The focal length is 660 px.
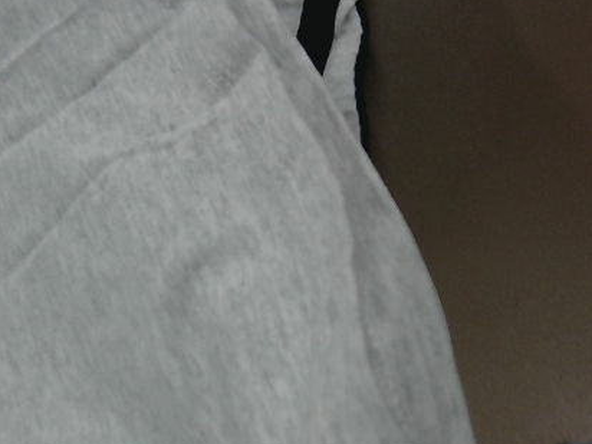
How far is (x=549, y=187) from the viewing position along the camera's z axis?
0.239 metres

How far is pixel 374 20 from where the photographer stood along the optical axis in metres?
0.234

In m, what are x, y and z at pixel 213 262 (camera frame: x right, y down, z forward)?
(-0.028, 0.014, 0.227)

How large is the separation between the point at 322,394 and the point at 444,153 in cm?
9.8

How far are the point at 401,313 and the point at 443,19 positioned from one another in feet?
0.340

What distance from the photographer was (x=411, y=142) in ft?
0.781

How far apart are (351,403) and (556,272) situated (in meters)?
0.101

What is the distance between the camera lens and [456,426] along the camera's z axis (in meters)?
0.193

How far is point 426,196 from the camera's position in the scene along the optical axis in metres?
0.240

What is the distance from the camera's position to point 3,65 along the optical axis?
0.236 meters

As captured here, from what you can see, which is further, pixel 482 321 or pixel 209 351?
pixel 482 321

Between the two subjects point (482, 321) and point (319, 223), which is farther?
point (482, 321)

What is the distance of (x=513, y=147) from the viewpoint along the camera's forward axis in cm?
23.8

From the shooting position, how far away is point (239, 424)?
0.212m

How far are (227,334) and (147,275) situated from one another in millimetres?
35

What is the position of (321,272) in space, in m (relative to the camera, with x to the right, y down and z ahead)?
(0.008, 0.016, 0.216)

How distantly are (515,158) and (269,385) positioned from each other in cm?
11.6

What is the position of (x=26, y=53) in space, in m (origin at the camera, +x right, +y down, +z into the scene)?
(-0.099, -0.062, 0.236)

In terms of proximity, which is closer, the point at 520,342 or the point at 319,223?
the point at 319,223

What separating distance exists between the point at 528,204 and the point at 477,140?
0.094 ft

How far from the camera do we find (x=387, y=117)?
9.35 inches
